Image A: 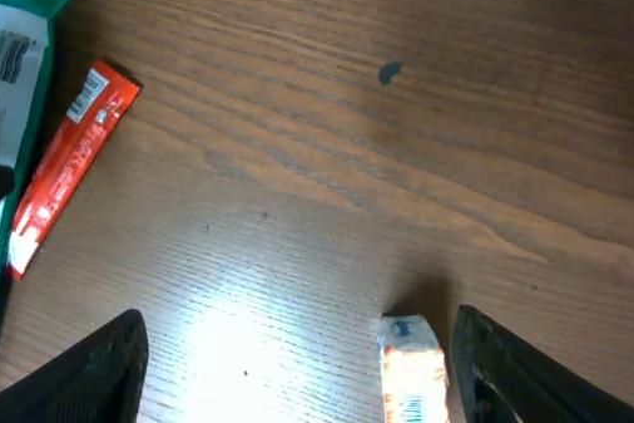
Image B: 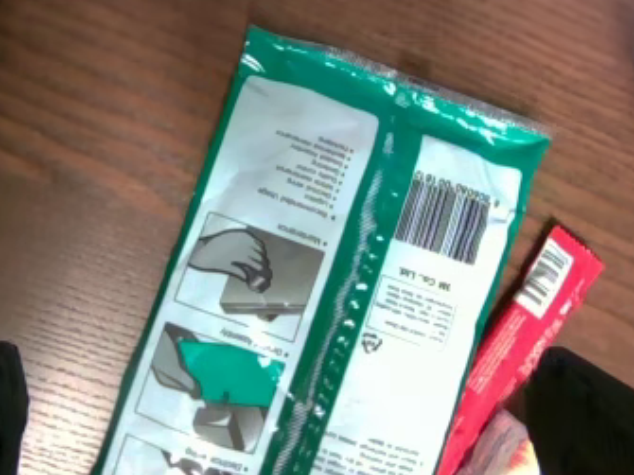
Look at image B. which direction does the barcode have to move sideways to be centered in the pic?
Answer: left
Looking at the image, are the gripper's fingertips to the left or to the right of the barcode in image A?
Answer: right
